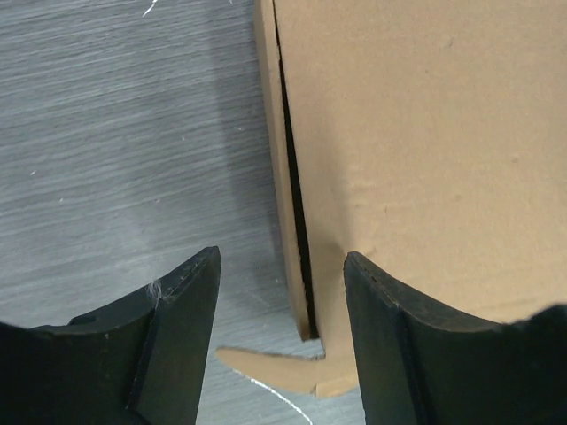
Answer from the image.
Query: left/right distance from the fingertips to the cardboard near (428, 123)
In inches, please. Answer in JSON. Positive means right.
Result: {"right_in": 2.8}
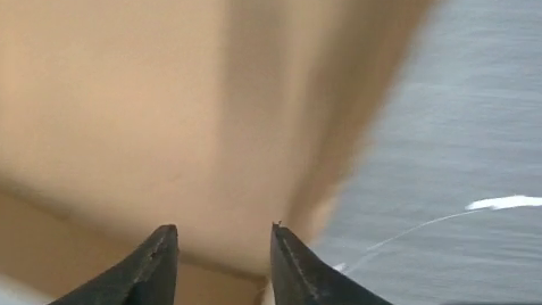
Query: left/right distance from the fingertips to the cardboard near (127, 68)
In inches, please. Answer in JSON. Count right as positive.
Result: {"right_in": -1.8}
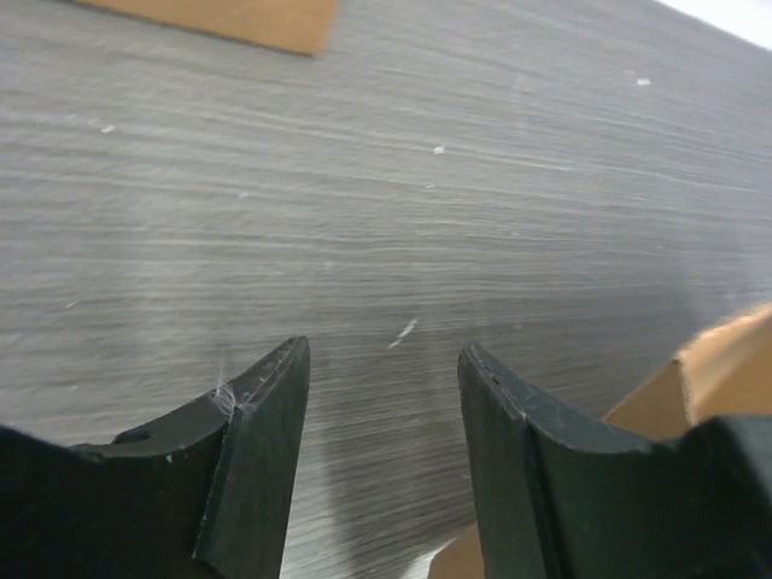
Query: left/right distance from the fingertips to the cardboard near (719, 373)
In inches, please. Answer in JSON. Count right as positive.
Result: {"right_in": 5.0}
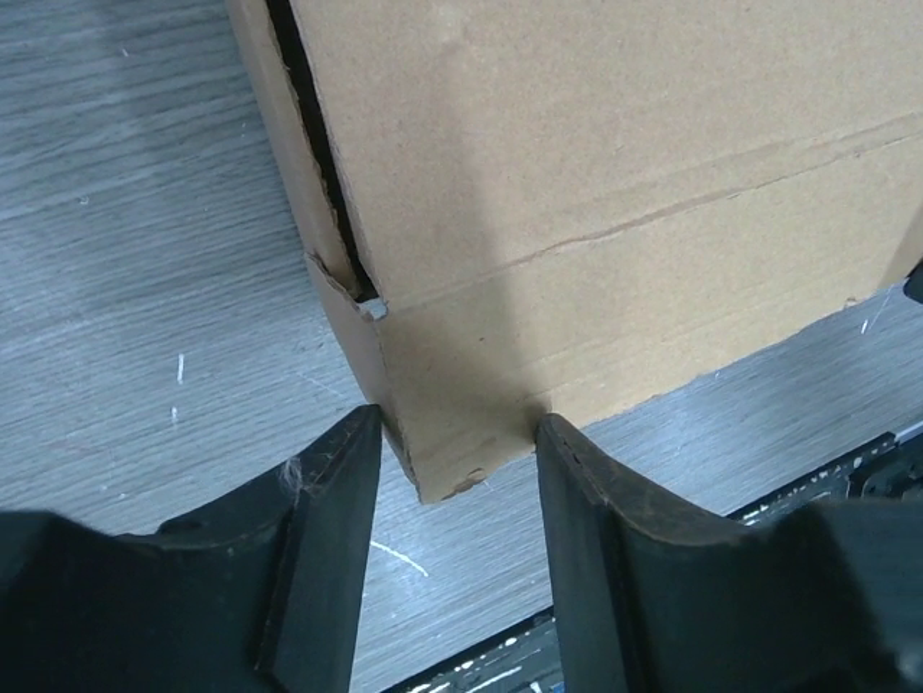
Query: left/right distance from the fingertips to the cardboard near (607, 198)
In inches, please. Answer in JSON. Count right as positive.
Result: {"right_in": 1.3}
